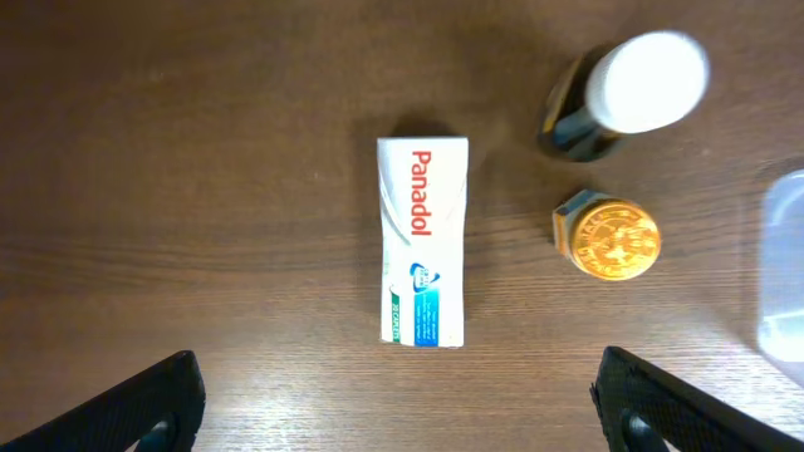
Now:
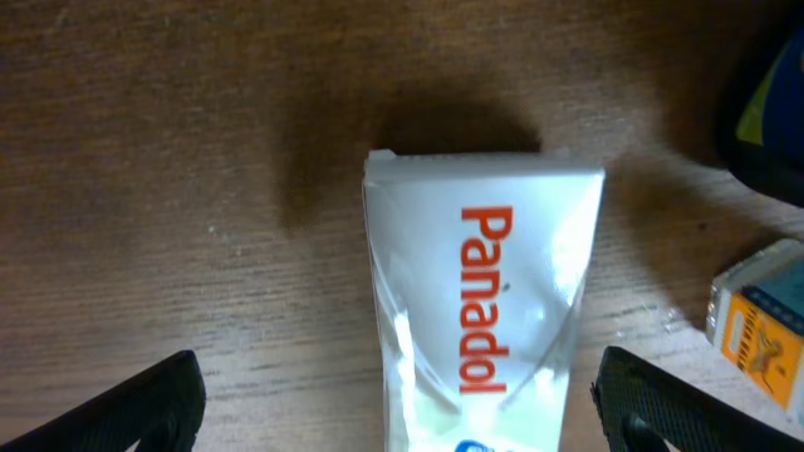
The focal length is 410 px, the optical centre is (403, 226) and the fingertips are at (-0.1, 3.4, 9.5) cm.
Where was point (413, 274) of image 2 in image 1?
[392, 178]
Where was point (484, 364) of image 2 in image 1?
[421, 220]
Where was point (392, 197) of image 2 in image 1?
[388, 147]
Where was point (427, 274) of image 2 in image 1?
[398, 178]
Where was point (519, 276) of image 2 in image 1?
[434, 179]
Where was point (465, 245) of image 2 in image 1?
[413, 166]
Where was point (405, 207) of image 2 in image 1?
[389, 150]
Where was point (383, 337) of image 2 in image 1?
[381, 208]
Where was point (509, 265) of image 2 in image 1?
[430, 174]
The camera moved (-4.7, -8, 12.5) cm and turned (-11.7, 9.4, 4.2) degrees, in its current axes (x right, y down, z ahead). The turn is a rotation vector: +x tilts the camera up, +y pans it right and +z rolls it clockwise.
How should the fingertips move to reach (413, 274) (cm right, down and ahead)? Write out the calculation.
Same point in image 1: (392, 178)
Lens distortion: small
Corrected for the turn = (392, 178) rotated by (11.7, -9.4, -4.2) degrees = (314, 91)
Disparity in y = 91 - 274 = -183 px
Pixels from centre = 91 - 226 = -135 px
Depth = (focal length × move down - pixels from centre × move ahead) / disparity = (410 × (-8) - (-135) × 12.5) / (-183) = (-3280 - (-1687.5)) / (-183) = -1592.5 / (-183) = 8.7 cm
Right of the camera = (x - centre x) × depth / focal length = (413 - 403) × 8.7 / 410 = 0.2 cm
Down from the camera = (y - centre y) × depth / focal length = (274 - 226) × 8.7 / 410 = 1.0 cm
From the fingertips = (right, down, depth) - fingertips = (0.2, 1.0, 8.7) - (-0.1, 3.4, 9.5) = (0.3, -2.4, -0.8) cm
Would the fingertips close on that exact spot? no
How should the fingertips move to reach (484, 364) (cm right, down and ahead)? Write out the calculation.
Same point in image 1: (421, 220)
Lens distortion: small
Corrected for the turn = (421, 220) rotated by (11.7, -9.4, -4.2) degrees = (349, 136)
Disparity in y = 136 - 364 = -228 px
Pixels from centre = 136 - 226 = -90 px
Depth = (focal length × move down - pixels from centre × move ahead) / disparity = (410 × (-8) - (-90) × 12.5) / (-228) = (-3280 - (-1125)) / (-228) = -2155 / (-228) = 9.5 cm
Right of the camera = (x - centre x) × depth / focal length = (484 - 403) × 9.5 / 410 = 1.9 cm
Down from the camera = (y - centre y) × depth / focal length = (364 - 226) × 9.5 / 410 = 3.2 cm
From the fingertips = (right, down, depth) - fingertips = (1.9, 3.2, 9.5) - (-0.1, 3.4, 9.5) = (2.0, -0.2, 0.0) cm
Would the fingertips close on that exact spot? yes
